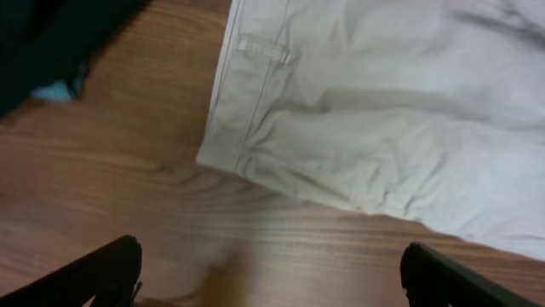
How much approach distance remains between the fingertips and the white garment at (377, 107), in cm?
Around 19.2 cm to go.
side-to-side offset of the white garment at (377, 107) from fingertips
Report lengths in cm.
My estimate is 10.2 cm right.
